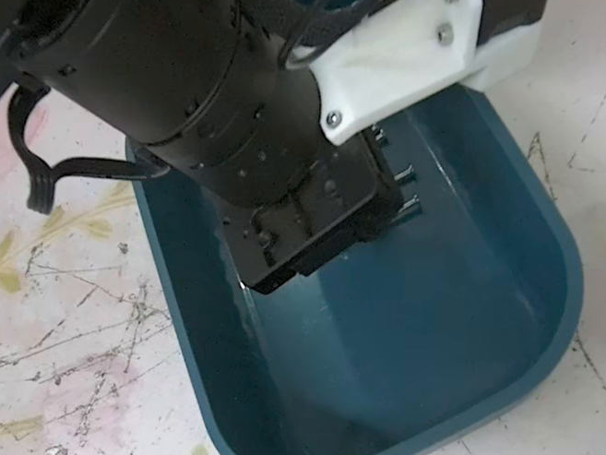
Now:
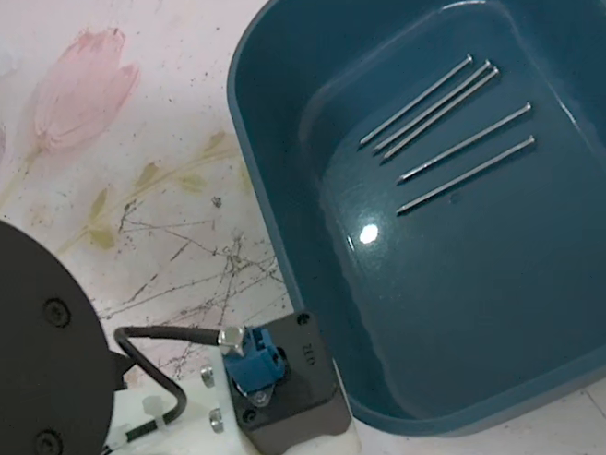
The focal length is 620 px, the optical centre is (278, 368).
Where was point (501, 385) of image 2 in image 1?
[387, 435]
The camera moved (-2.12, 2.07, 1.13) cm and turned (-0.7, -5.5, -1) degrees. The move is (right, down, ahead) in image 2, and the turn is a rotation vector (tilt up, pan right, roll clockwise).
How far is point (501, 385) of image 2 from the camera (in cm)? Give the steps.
In image 1: (387, 435)
Lens distortion: small
With the camera's turn undone = (387, 435) rotated by (0.7, 5.5, 1) degrees = (448, 431)
Shift in x = 448 - 501 = -53 px
Pixels from centre = 448 - 278 = 170 px
Depth = (focal length · move right - pixels from centre · move ahead) / shift = (620 · (-2.12) - 170 · 1.13) / (-53) = (-1314.4 - 192.1) / (-53) = -1506.5 / (-53) = 28.4 cm
